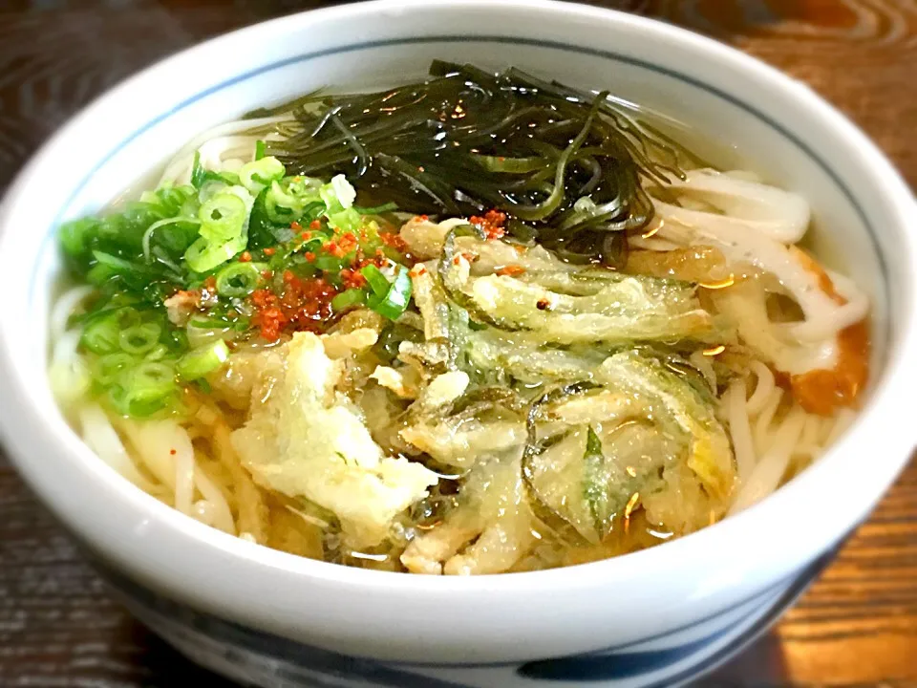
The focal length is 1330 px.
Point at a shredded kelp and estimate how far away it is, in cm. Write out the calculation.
Location: (489, 156)
Edge pixels: (252, 114), (680, 175)
Apparent size = √((680 - 252)² + (175 - 114)²) = 432 px
Real size ≈ 8.8 cm
Depth = focal length × real size / apparent size = 1330 × 8.8 / 432 = 27.1 cm
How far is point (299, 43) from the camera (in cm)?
25.9
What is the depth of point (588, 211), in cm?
25.6
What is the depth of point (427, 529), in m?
0.208
